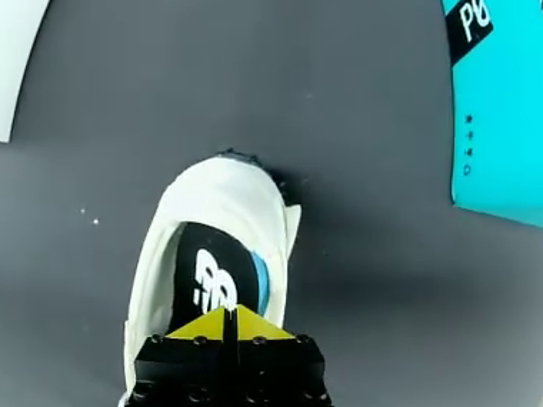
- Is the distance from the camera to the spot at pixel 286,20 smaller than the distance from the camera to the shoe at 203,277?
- Nope
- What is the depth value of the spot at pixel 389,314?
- Roughly 231 mm
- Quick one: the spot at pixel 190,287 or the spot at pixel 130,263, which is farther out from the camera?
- The spot at pixel 130,263
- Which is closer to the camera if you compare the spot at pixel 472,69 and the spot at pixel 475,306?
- The spot at pixel 472,69
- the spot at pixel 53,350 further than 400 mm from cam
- Nope
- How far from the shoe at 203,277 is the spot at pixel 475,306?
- Roughly 266 mm
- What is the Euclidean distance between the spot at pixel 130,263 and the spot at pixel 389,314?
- Roughly 215 mm
